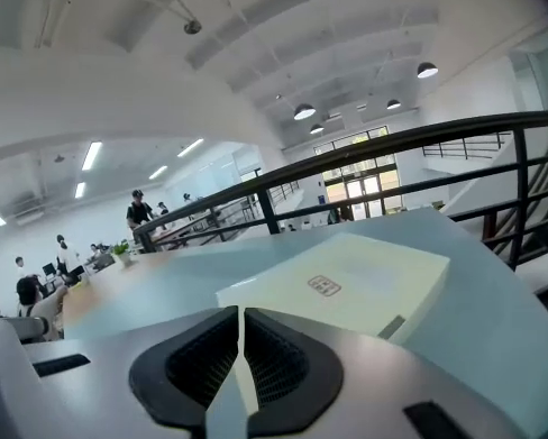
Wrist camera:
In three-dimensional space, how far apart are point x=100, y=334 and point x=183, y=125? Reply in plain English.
296 cm or so.
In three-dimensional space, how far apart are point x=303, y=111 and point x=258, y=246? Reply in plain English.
374 cm or so.
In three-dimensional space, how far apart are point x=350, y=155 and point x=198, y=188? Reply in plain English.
569 cm or so.
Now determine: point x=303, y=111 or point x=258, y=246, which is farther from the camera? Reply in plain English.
Looks like point x=303, y=111.
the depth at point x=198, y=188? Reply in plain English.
545 cm from the camera.
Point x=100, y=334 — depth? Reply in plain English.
I'd say 26 cm.
